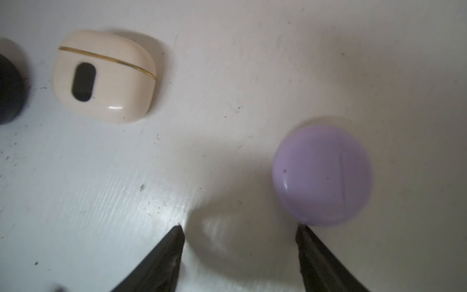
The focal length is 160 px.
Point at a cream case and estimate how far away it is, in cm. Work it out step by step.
Location: (104, 70)
Edge pixels: (93, 117), (115, 34)
Size in pixels = sqrt((115 - 93)^2 + (117 - 34)^2) = 86 px
Physical size: about 4.3 cm
Depth = focal length * physical size / size in pixels = 160 * 4.3 / 86 = 8.0 cm
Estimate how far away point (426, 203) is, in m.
0.09
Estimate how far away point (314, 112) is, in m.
0.10
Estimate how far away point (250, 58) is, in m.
0.10
